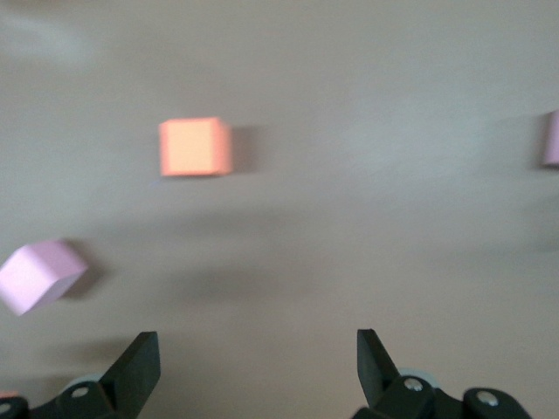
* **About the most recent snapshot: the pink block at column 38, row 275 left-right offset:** Left: 282 millimeters.
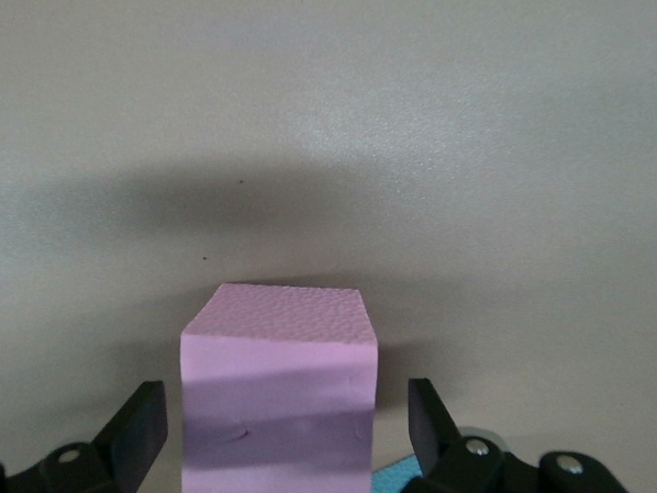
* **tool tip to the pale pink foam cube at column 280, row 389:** 40 millimeters.
